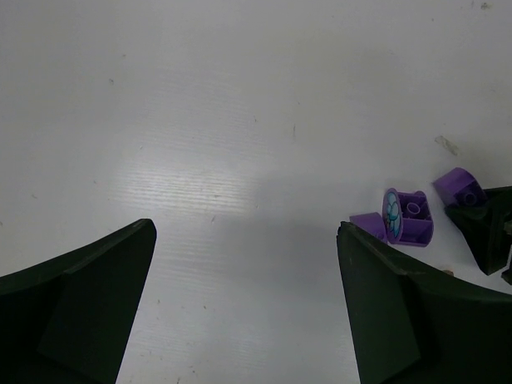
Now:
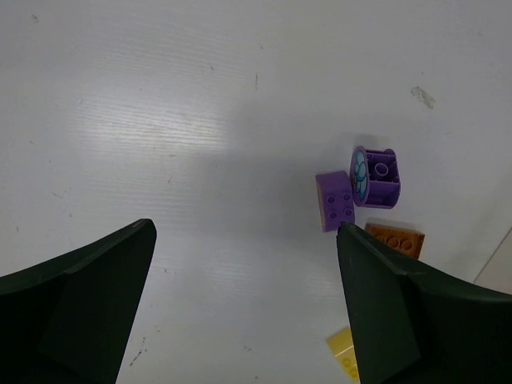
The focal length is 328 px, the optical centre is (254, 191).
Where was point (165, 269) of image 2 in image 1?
[204, 306]
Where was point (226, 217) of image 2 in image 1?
[264, 255]
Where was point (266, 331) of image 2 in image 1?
[302, 376]
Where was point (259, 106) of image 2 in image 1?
[296, 153]
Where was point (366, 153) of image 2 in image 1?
[397, 193]
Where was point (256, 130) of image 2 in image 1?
[293, 174]
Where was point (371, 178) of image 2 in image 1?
[404, 215]
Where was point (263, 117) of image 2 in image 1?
[299, 163]
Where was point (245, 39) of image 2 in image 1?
[284, 96]
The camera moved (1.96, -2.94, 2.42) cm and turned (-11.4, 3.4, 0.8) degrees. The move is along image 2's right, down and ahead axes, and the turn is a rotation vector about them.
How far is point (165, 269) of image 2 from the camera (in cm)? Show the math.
Same point in image 1: (204, 306)
Lens distortion: small
With the camera's turn undone = (204, 306) rotated by (11.4, -3.4, -0.8) degrees = (188, 238)
Disparity in y = 238 - 269 = -31 px
Pixels from centre = 238 - 191 = 47 px
Depth = (focal length × move down - pixels from centre × move ahead) / disparity = (328 × (-2.94) - 47 × 2.42) / (-31) = (-964.32 - 113.74) / (-31) = -1078.06 / (-31) = 34.8 cm
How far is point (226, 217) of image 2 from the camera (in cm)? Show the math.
Same point in image 1: (264, 255)
Lens distortion: small
With the camera's turn undone = (264, 255) rotated by (11.4, -3.4, -0.8) degrees = (245, 189)
Disparity in y = 189 - 217 = -28 px
Pixels from centre = 189 - 191 = -2 px
Depth = (focal length × move down - pixels from centre × move ahead) / disparity = (328 × (-2.94) - (-2) × 2.42) / (-28) = (-964.32 - (-4.84)) / (-28) = -959.48 / (-28) = 34.3 cm
